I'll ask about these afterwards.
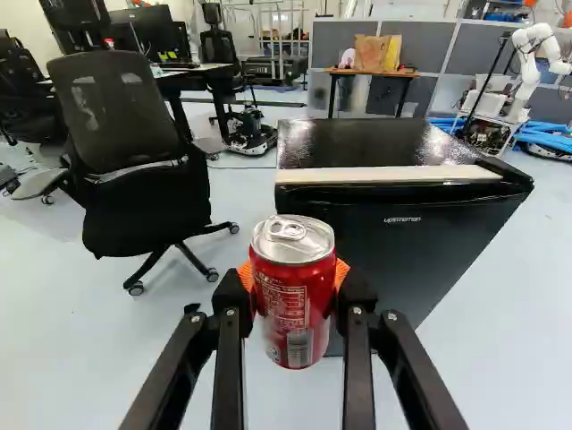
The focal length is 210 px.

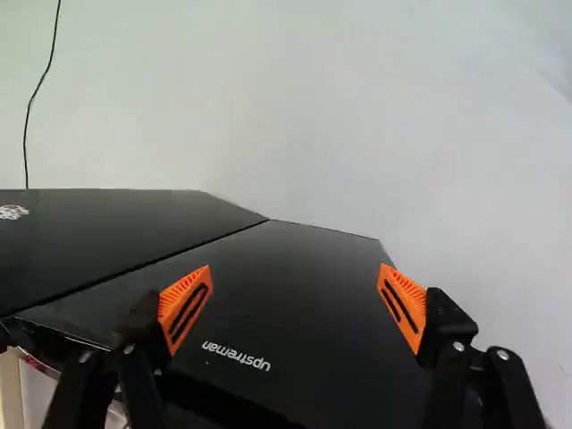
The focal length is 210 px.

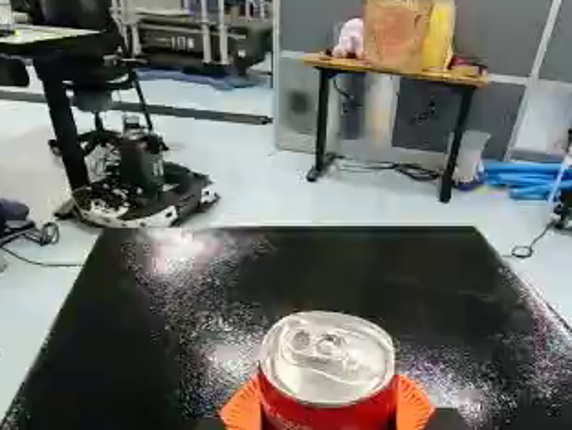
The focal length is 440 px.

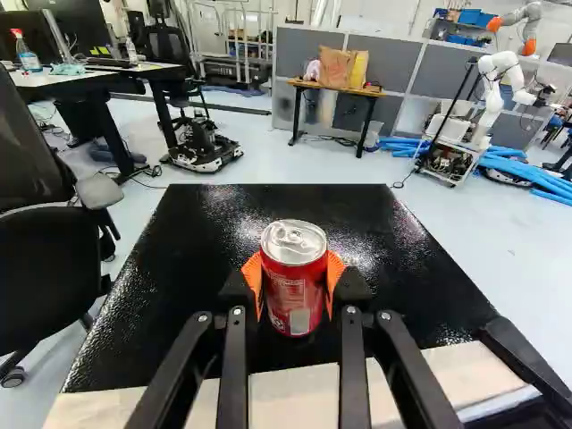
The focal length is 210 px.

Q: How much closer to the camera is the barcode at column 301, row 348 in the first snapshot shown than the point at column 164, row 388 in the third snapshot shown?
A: 0.158 meters
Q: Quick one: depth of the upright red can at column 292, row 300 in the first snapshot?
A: 0.125 meters
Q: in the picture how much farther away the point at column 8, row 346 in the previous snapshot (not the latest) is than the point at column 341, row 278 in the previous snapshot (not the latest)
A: 1.044 meters
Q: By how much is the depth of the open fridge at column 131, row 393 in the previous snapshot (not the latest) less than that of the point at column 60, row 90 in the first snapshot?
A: 0.348 meters
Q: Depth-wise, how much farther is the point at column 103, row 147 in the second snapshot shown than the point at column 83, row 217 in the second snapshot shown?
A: 0.725 meters
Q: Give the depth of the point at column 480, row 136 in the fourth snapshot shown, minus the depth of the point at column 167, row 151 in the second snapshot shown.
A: 1.051 meters
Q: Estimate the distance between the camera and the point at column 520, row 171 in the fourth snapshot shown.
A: 2.377 meters
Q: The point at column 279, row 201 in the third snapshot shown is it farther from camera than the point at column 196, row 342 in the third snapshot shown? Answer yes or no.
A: yes
